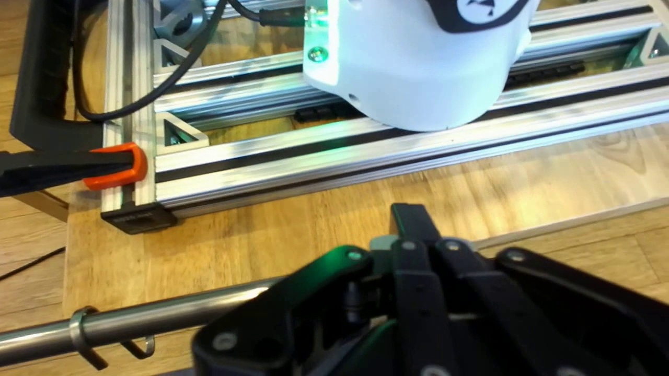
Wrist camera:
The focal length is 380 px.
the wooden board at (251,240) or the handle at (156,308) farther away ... the wooden board
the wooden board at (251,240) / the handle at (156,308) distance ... 10.8 centimetres
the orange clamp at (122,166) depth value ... 26.3 centimetres
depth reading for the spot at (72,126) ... 29.1 centimetres
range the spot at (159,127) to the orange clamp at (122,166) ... 4.3 centimetres
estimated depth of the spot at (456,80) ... 25.5 centimetres
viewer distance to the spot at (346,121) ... 29.1 centimetres
